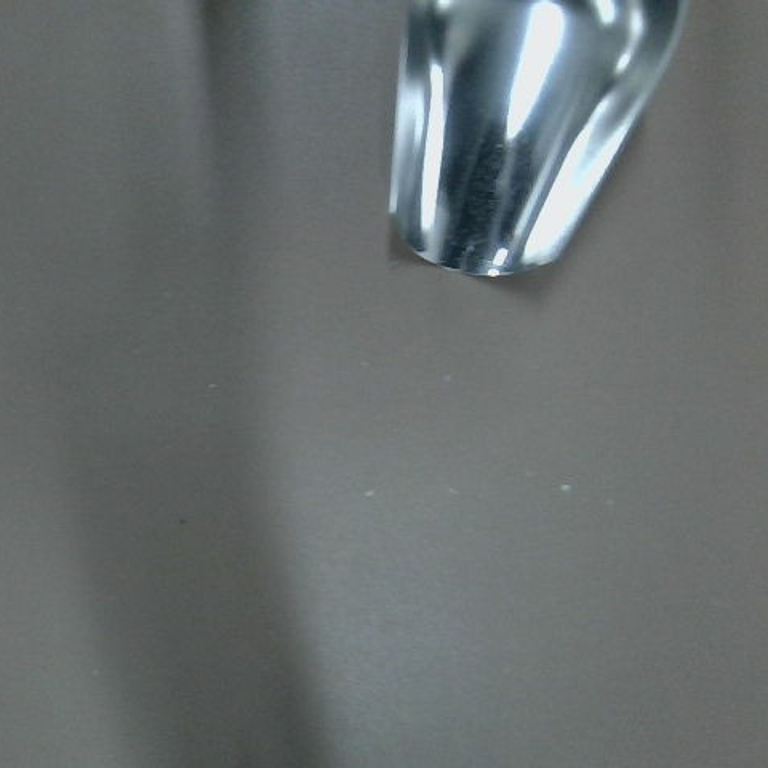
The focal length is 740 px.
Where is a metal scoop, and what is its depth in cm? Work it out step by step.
Pixel: (525, 95)
Edge pixels: (397, 124), (622, 140)
Span in the image = sqrt((622 - 397)^2 + (140 - 124)^2) = 226 px
Actual span: about 8.8 cm
Depth = focal length * actual span / span in the image = 740 * 8.8 / 226 = 28.8 cm
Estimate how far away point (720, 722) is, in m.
0.328
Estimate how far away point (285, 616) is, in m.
0.333
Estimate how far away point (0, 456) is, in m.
0.332
